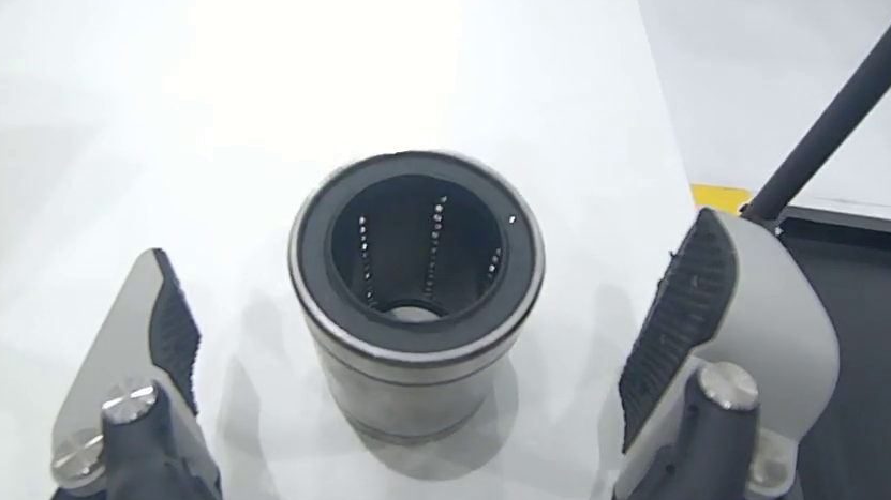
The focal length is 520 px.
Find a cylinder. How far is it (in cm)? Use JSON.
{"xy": [413, 257], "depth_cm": 11.8}
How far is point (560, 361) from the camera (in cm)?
16.2
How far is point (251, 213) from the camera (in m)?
0.190
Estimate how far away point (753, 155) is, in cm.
109.0
